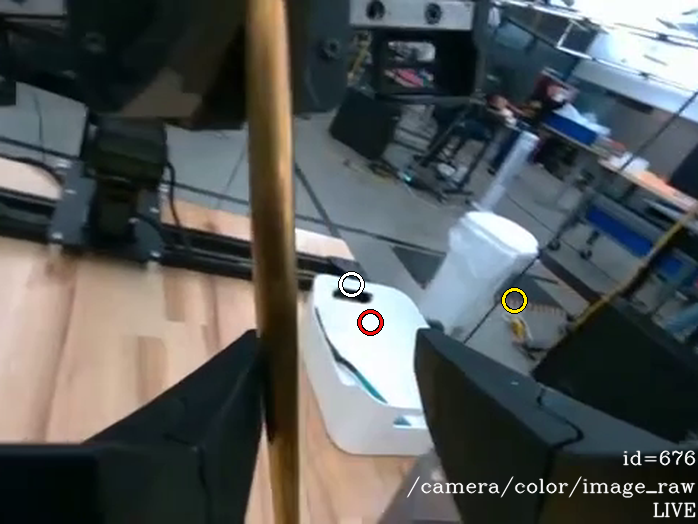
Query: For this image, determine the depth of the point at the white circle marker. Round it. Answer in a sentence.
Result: The depth is 59 cm.
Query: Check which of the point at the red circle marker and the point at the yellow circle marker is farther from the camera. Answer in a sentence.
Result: I'd go with the point at the yellow circle marker.
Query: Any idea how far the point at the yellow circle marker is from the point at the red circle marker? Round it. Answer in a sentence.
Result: The distance is about 299 cm.
